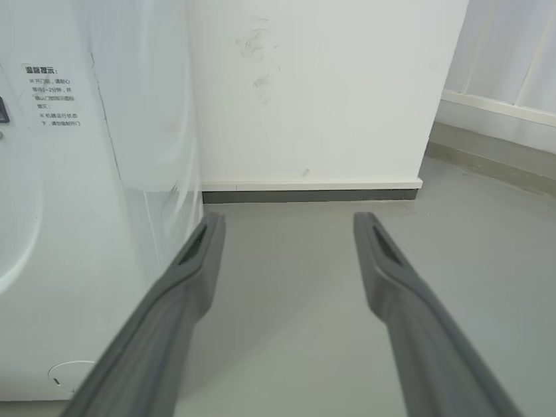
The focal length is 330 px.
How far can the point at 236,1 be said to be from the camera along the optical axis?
754 mm

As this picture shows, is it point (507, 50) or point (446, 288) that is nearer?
point (446, 288)

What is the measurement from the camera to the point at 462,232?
0.96 meters

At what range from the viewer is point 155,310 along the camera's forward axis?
77mm

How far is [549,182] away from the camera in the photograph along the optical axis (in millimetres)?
1132

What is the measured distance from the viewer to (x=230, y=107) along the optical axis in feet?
2.91

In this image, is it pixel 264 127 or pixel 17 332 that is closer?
pixel 17 332

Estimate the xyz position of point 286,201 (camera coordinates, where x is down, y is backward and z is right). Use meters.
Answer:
(-0.023, -1.055, 0.028)

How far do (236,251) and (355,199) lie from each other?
0.44 metres

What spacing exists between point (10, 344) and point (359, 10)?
92.1cm

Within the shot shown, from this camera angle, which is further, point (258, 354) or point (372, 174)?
point (372, 174)

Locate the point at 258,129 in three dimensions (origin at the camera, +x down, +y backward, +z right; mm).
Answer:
(-224, -924, -54)

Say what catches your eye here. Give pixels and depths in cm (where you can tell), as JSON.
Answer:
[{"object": "black band", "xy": [309, 196]}, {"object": "white wall", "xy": [327, 66], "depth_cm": 84.6}, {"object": "raised grey kerb", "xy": [552, 183], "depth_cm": 112.8}]

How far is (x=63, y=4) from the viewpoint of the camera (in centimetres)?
22.3

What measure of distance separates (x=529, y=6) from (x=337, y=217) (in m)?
1.07

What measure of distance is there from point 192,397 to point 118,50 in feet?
1.71

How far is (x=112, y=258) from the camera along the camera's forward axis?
0.35 meters

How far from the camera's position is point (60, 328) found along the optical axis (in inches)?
16.16
